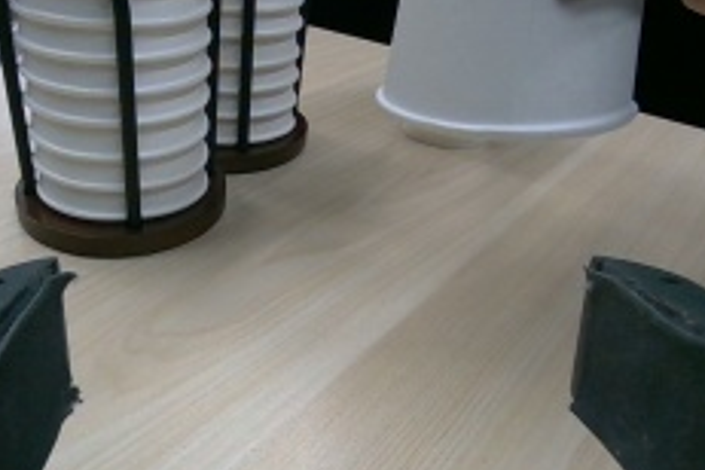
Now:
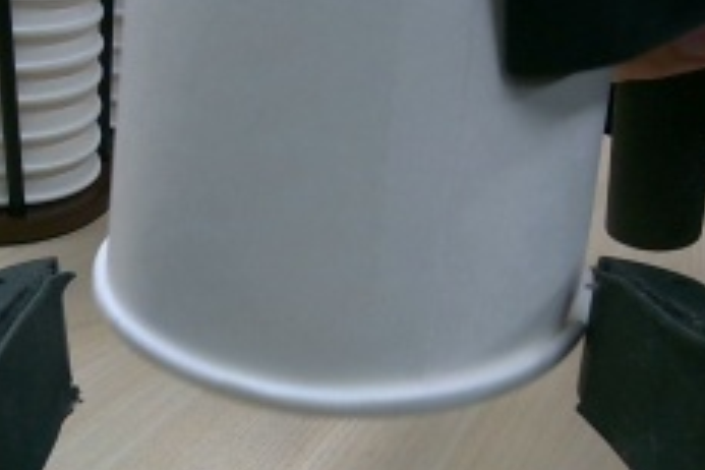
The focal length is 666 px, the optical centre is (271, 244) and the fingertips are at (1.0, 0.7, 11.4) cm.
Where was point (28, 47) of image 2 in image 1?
[145, 72]
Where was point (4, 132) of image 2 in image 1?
[124, 152]
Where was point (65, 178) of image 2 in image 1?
[178, 193]
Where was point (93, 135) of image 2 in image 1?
[201, 152]
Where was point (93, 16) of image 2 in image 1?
[202, 41]
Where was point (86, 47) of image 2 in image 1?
[196, 69]
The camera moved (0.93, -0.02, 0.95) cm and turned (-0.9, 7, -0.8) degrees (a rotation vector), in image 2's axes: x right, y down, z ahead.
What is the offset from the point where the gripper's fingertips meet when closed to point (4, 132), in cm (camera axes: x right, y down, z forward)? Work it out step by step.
Same point in image 1: (124, 152)
Lens distortion: small
Without the rotation = (124, 152) rotated by (0.9, -7, 0.8) degrees = (37, 135)
Disparity in x = 37 - 4 = 33 px
Pixels from centre = 37 - 271 = -234 px
Depth = (focal length · move right - pixels from centre · move ahead) / disparity = (666 · 0.93 - (-234) · 0.95) / 33 = (619.38 - (-222.3)) / 33 = 841.68 / 33 = 25.5 cm
Right of the camera = (x - centre x) · depth / focal length = (4 - 271) · 25.5 / 666 = -10.2 cm
Down from the camera = (y - centre y) · depth / focal length = (132 - 244) · 25.5 / 666 = -4.3 cm
From the fingertips = (right, down, depth) - fingertips = (-10.2, -4.3, 25.5) - (1.0, 0.7, 11.4) = (-11.2, -5.0, 14.1) cm
Would the fingertips close on that exact spot? no
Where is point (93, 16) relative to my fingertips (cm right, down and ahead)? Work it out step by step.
Same point in image 1: (202, 41)
Lens distortion: small
Without the rotation = (202, 41) rotated by (0.9, -7, 0.8) degrees = (121, 24)
Disparity in x = 121 - 93 = 28 px
Pixels from centre = 121 - 271 = -150 px
Depth = (focal length · move right - pixels from centre · move ahead) / disparity = (666 · 0.93 - (-150) · 0.95) / 28 = (619.38 - (-142.5)) / 28 = 761.88 / 28 = 27.2 cm
Right of the camera = (x - centre x) · depth / focal length = (93 - 271) · 27.2 / 666 = -7.3 cm
Down from the camera = (y - centre y) · depth / focal length = (16 - 244) · 27.2 / 666 = -9.3 cm
From the fingertips = (right, down, depth) - fingertips = (-7.3, -9.3, 27.2) - (1.0, 0.7, 11.4) = (-8.3, -10.0, 15.8) cm
Would the fingertips close on that exact spot? no
